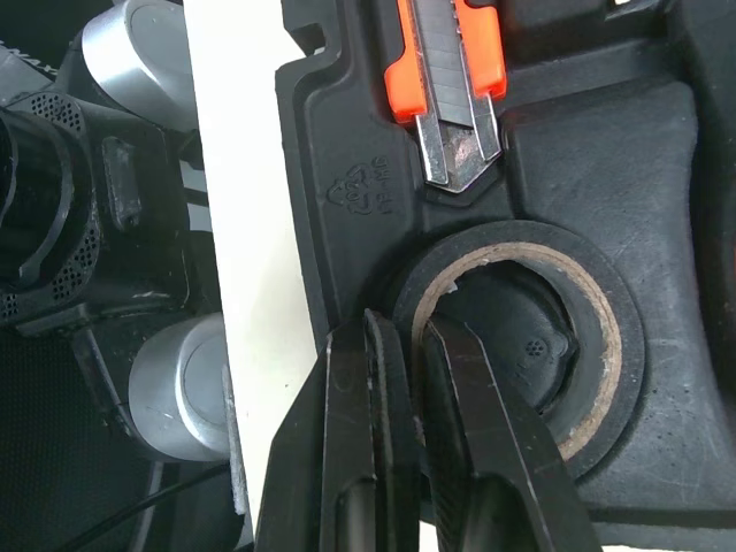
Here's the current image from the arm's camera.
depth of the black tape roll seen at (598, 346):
0.09 m
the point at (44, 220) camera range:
0.25 m
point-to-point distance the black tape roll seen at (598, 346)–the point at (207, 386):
0.23 m
